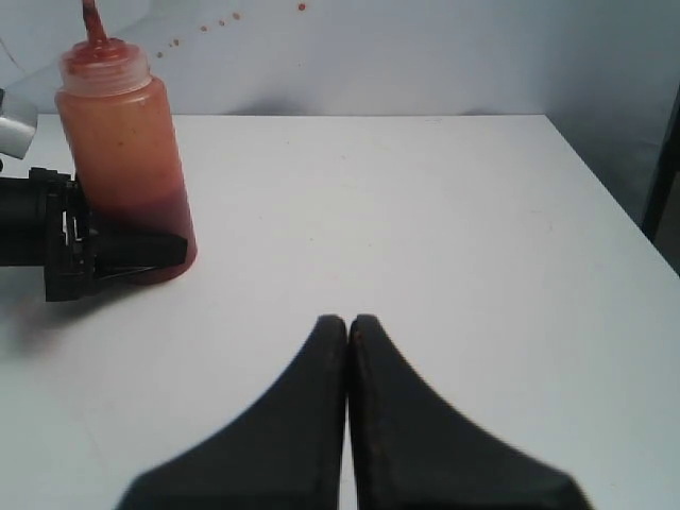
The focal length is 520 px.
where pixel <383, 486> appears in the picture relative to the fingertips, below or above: Below.
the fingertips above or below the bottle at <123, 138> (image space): Below.
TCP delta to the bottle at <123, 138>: Left by 14.7cm, then up by 0.8cm, then forward by 26.4cm.
